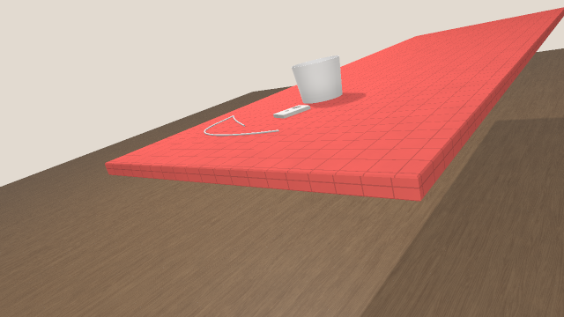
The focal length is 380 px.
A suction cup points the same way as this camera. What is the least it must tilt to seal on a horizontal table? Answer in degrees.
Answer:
73
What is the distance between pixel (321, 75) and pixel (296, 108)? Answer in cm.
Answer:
11.0
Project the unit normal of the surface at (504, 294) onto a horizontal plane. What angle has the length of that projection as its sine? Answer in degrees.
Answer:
0
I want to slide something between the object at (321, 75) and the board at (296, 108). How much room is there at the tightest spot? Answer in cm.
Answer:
4.4
